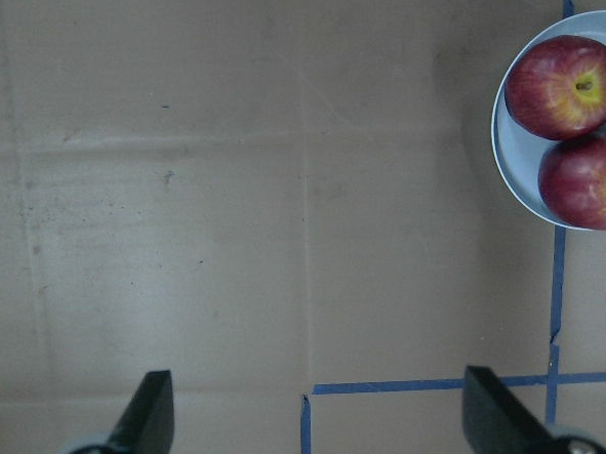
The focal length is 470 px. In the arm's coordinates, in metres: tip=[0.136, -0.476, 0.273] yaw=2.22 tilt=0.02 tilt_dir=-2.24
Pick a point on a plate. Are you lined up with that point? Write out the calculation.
Plate: pixel (518, 149)
Going straight down, the gripper lands at: (295, 249)
Offset right in the picture ≈ 0.194 m
Offset up in the picture ≈ 0.087 m
Picture right, in the arm's axes = (cos(yaw), sin(yaw)) = (cos(2.22), sin(2.22)) = (-0.605, 0.797)
Picture up, in the arm's axes = (-sin(yaw), cos(yaw)) = (-0.797, -0.605)
Move = offset right * picture right + offset up * picture up = 0.194 * (-0.605, 0.797) + 0.087 * (-0.797, -0.605) = (-0.187, 0.102) m
Target = tip + move = (0.136, -0.476) + (-0.187, 0.102) = (-0.051, -0.374) m
Length of the move = sqrt((-0.187)^2 + 0.102^2) = 0.213 m
Lined up (within 0.02 m)? 0.213 >= 0.02, so no
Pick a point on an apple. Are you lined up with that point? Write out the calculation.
Apple: pixel (555, 92)
Going straight down, the gripper lands at: (295, 249)
Offset right in the picture ≈ 0.191 m
Offset up in the picture ≈ 0.125 m
Picture right, in the arm's axes = (cos(yaw), sin(yaw)) = (cos(2.22), sin(2.22)) = (-0.605, 0.797)
Picture up, in the arm's axes = (-sin(yaw), cos(yaw)) = (-0.797, -0.605)
Move = offset right * picture right + offset up * picture up = 0.191 * (-0.605, 0.797) + 0.125 * (-0.797, -0.605) = (-0.215, 0.077) m
Target = tip + move = (0.136, -0.476) + (-0.215, 0.077) = (-0.079, -0.399) m
Length of the move = sqrt((-0.215)^2 + 0.077^2) = 0.228 m
Lined up (within 0.02 m)? 0.228 >= 0.02, so no
